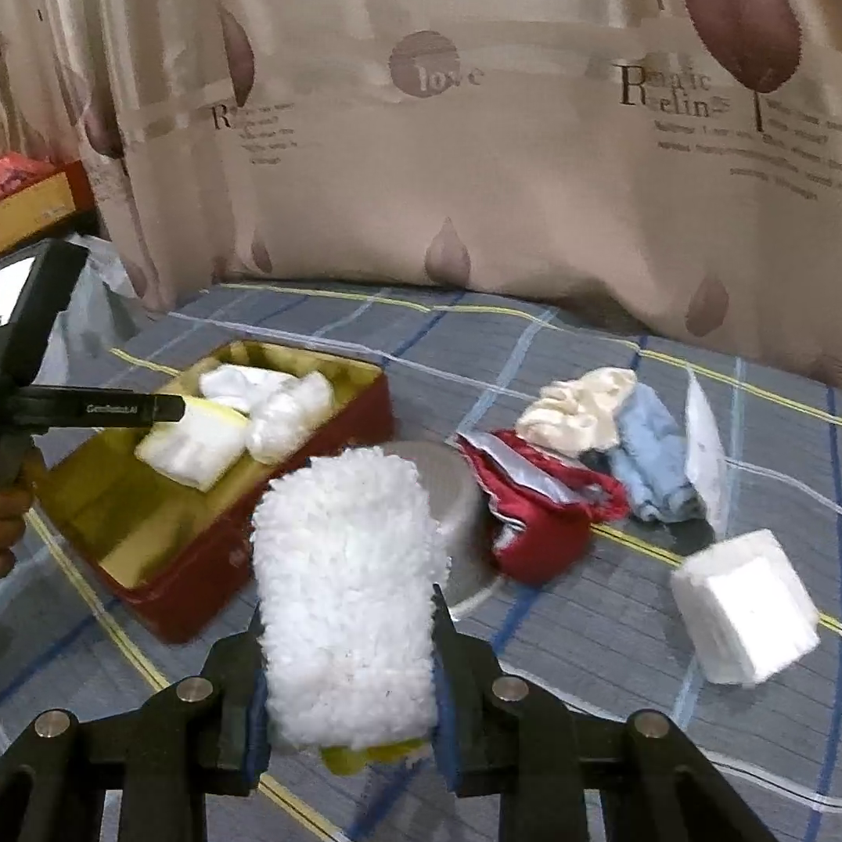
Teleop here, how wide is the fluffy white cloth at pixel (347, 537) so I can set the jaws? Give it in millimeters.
About 37 mm
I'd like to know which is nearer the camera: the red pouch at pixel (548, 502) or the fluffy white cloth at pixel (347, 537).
The fluffy white cloth
